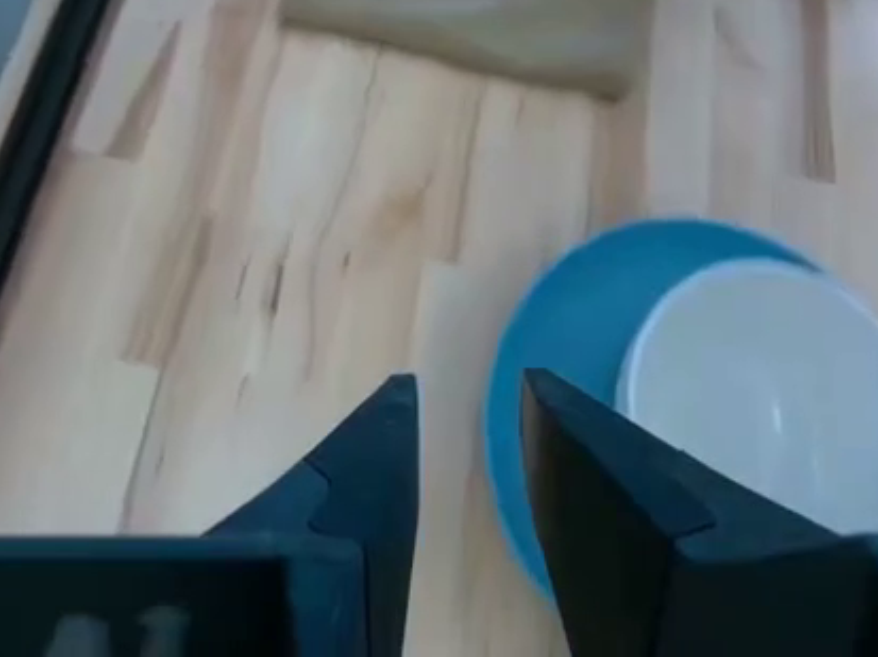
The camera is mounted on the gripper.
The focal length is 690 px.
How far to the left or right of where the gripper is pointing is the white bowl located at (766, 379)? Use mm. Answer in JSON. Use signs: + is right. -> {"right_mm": 184}
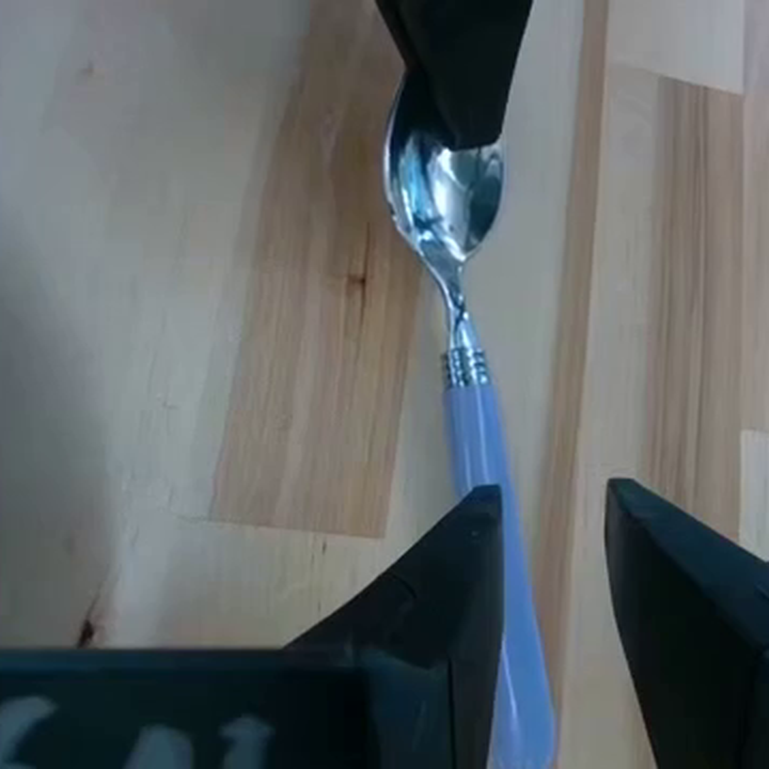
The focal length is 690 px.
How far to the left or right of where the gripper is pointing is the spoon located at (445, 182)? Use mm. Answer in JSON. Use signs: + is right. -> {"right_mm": -20}
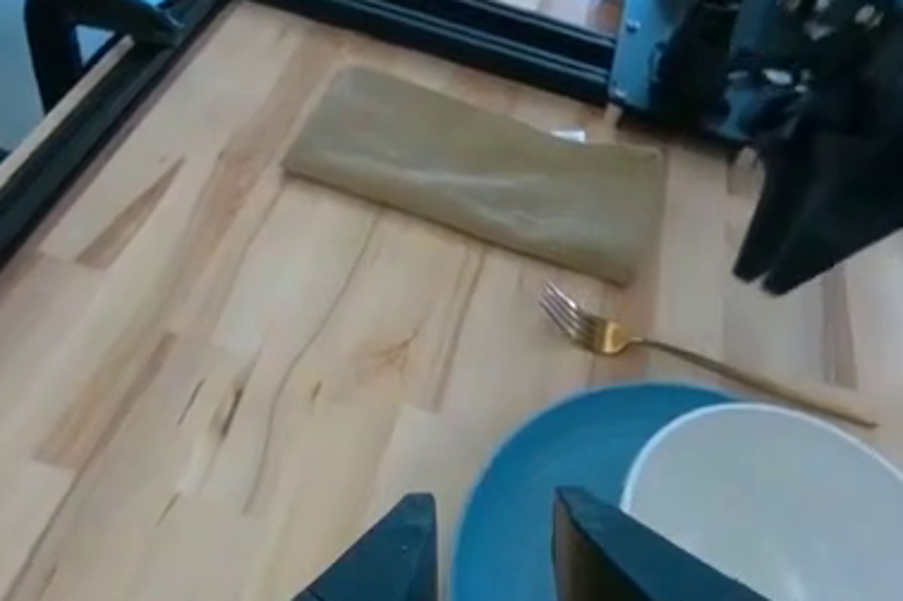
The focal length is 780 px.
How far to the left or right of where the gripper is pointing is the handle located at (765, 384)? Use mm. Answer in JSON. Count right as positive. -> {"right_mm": 195}
